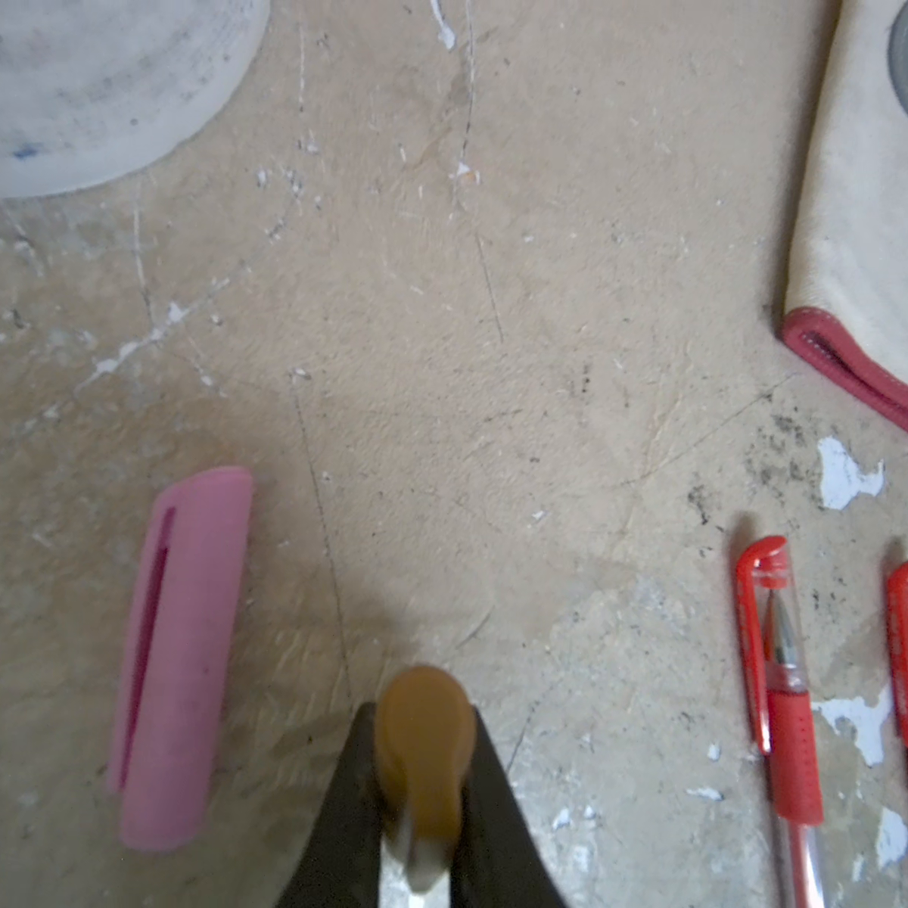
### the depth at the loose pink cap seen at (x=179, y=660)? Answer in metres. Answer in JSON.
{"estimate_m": 0.084}

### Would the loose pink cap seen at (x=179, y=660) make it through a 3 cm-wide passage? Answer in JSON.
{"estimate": true}

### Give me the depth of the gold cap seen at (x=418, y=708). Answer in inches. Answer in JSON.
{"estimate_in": 2.4}

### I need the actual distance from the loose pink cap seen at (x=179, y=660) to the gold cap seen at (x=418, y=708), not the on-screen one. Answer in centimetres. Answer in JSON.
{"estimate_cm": 4.7}

